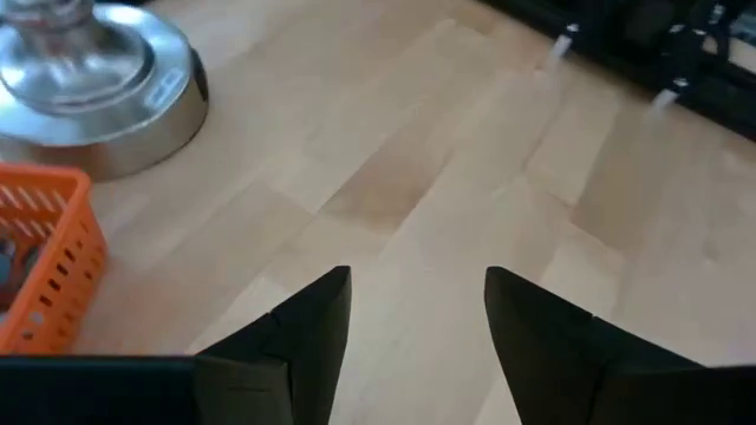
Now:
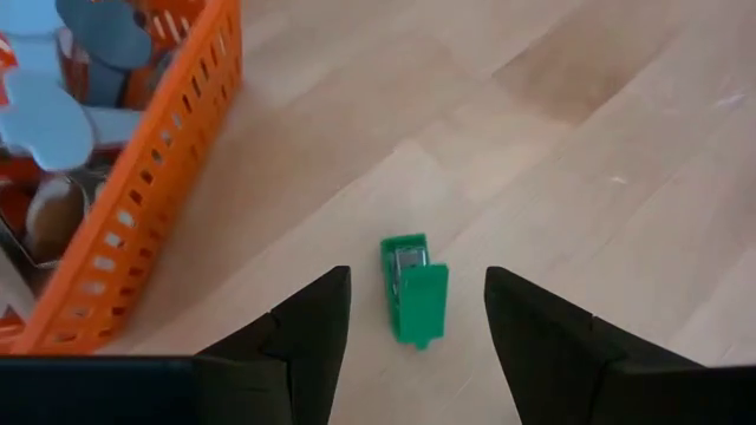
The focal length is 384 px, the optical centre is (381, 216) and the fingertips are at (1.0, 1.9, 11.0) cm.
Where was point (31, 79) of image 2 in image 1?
out of view
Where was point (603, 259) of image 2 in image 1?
[423, 335]
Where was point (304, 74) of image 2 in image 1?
[165, 239]
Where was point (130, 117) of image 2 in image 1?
out of view
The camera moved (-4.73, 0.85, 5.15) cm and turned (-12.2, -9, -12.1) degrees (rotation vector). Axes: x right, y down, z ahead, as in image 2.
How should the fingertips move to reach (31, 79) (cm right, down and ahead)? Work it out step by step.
In image 1: out of view, so can't triangulate
Depth ≈ 11.8 cm
Right of the camera ≈ -10.9 cm
Down from the camera ≈ -4.3 cm
From the fingertips = (right, down, depth) − fingertips = (-10.9, -4.3, 11.8) − (1.0, 1.9, 11.0) = (-11.9, -6.2, 0.8) cm
Is that point where the fingertips would close? no
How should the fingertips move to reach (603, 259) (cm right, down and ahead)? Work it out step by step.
In image 1: (423, 335)
Lens distortion: small
Without the rotation = (423, 335) rotated by (12.2, 9, 12.1) degrees = (465, 264)
Parallax in x = 465 − 603 = -138 px
Pixels from centre = 465 − 381 = 84 px
Depth = (focal length × move right − pixels from centre × move ahead) ÷ parallax = (384 × (-4.73) − 84 × 5.15) ÷ (-138) = (-1816.32 − 432.6) ÷ (-138) = -2248.92 ÷ (-138) = 16.3 cm
Right of the camera = (x − centre x) × depth ÷ focal length = (603 − 381) × 16.3 ÷ 384 = 9.4 cm
Down from the camera = (y − centre y) × depth ÷ focal length = (259 − 216) × 16.3 ÷ 384 = 1.8 cm
From the fingertips = (right, down, depth) − fingertips = (9.4, 1.8, 16.3) − (1.0, 1.9, 11.0) = (8.4, -0.1, 5.3) cm
Is that point where the fingertips would close? no
